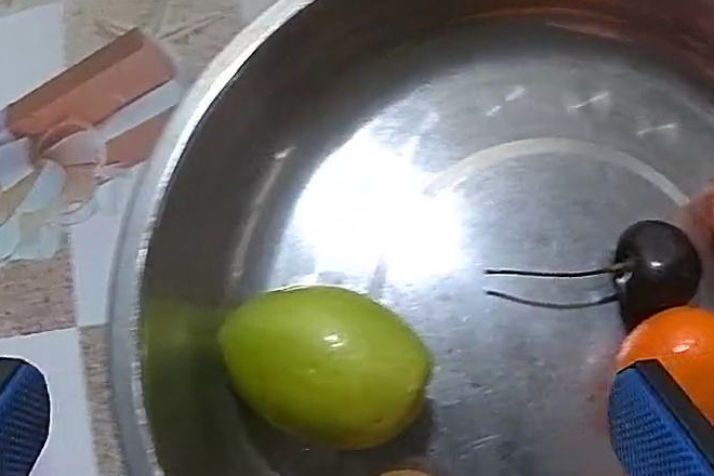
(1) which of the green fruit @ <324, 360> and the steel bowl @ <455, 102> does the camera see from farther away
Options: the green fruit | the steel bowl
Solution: the steel bowl
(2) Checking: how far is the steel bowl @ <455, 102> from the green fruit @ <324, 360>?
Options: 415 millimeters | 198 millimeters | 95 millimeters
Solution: 95 millimeters
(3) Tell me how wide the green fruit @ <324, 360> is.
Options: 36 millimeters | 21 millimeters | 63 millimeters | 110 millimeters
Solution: 36 millimeters
